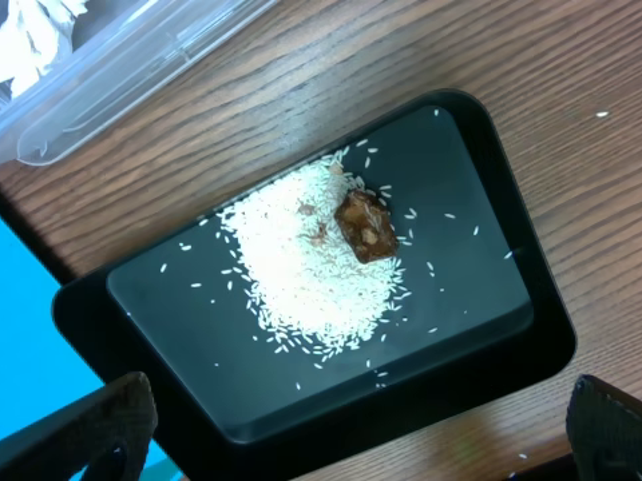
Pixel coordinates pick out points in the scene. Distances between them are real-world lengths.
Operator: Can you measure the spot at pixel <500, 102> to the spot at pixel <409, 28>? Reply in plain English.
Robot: Somewhere around 2.6 in.
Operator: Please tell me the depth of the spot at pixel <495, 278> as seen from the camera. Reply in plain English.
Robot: That's 10.9 in.
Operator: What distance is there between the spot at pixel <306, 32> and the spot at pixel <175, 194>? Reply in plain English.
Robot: 4.9 in or so.
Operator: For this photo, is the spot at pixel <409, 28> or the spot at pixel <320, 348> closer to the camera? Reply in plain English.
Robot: The spot at pixel <409, 28> is nearer.
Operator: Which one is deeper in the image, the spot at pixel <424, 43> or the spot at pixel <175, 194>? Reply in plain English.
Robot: The farther one is the spot at pixel <175, 194>.
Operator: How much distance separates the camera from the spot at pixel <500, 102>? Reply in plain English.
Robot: About 9.5 in from the camera.
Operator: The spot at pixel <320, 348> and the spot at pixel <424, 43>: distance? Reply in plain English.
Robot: About 8.1 in, straight-line.
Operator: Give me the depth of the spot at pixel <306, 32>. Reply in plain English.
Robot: 9.4 in, roughly.
